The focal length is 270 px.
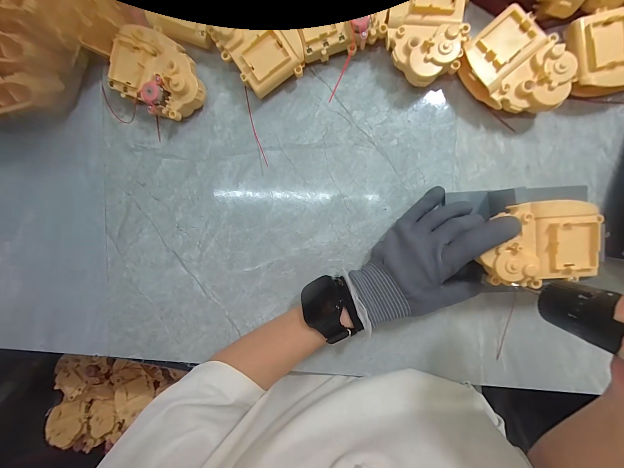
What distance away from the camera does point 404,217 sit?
28.3cm

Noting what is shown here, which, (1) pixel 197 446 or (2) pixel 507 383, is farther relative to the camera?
(2) pixel 507 383

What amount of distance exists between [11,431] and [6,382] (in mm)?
122

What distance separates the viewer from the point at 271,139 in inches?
11.87

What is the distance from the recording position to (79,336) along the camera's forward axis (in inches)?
13.46

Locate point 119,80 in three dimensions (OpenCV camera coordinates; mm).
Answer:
(-202, -162, 281)

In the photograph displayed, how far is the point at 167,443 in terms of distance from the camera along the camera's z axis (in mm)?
213

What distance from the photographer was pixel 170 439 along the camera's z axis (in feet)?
0.71

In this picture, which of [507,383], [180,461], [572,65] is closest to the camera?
[180,461]

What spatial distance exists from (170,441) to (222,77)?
35.7 centimetres

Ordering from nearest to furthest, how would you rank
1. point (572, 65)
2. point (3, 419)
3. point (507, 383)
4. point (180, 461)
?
point (180, 461), point (572, 65), point (507, 383), point (3, 419)

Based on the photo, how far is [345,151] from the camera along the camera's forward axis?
0.30 metres

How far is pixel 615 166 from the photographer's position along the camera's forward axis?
274mm

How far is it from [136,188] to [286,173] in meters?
0.18

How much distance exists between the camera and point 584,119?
275 millimetres

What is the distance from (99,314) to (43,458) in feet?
2.11

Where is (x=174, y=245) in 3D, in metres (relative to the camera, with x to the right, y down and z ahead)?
(-0.164, 0.014, 0.318)

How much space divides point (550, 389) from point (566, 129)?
0.27 meters

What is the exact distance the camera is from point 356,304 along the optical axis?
0.819 feet

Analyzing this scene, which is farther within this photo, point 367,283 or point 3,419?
point 3,419

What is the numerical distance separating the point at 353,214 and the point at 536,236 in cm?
16.6

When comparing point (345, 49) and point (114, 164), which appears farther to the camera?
point (114, 164)

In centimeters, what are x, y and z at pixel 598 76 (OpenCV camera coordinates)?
(26.3, -14.4, 24.5)
